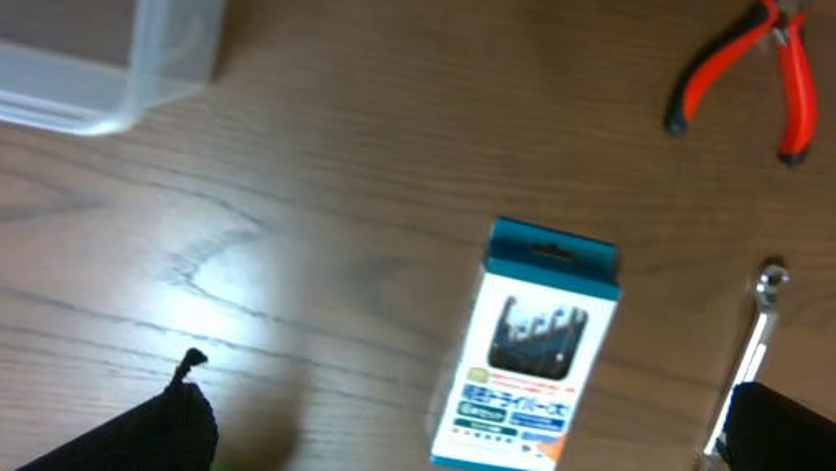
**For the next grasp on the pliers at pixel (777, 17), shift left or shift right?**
right

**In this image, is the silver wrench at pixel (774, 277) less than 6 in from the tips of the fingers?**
no

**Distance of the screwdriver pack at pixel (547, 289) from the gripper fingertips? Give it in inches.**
8 in

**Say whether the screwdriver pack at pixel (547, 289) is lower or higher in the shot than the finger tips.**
higher

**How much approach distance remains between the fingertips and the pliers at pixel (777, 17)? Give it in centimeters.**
23 cm

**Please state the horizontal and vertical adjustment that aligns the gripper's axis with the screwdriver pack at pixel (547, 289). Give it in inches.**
right: 2 in / down: 3 in

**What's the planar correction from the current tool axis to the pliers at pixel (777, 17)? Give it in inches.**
right: 6 in / up: 2 in

